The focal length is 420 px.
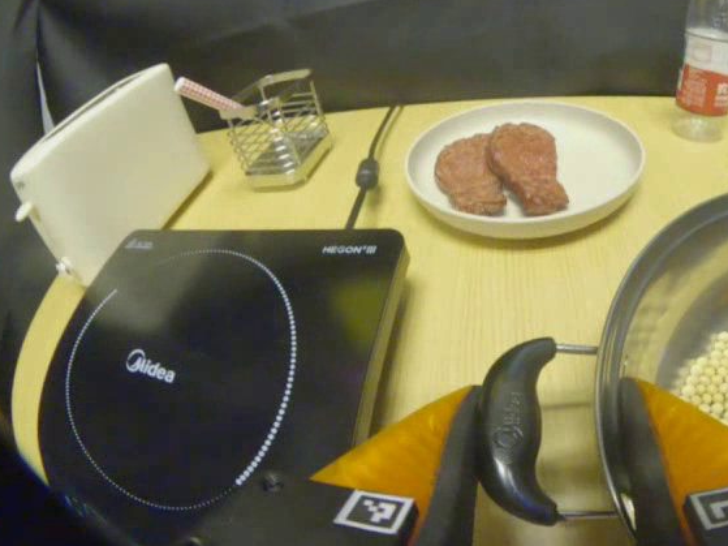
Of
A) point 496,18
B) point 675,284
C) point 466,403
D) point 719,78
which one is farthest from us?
point 496,18

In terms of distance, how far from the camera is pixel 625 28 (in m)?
0.326

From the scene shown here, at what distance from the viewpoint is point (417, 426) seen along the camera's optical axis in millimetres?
127

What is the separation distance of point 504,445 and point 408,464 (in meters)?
0.030

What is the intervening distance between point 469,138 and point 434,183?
0.250 ft

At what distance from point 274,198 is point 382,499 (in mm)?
394

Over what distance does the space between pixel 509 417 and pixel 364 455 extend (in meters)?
0.047

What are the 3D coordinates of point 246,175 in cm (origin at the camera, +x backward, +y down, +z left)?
(-45.3, -11.4, 14.1)

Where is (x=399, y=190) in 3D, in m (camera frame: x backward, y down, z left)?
(-0.380, -0.085, -0.031)

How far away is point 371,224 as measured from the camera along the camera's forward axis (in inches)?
14.03

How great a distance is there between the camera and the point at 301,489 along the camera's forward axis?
0.293 feet

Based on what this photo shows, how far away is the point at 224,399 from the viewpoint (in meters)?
0.201

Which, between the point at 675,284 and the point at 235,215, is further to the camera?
the point at 235,215

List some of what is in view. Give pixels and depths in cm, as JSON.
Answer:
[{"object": "cooktop", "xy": [219, 361], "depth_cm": 21.8}]

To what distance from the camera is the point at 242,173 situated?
1.656 feet

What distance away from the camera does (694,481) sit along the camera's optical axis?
0.065 meters

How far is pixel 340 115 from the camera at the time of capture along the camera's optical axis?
0.544 metres

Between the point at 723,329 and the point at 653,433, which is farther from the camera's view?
the point at 723,329
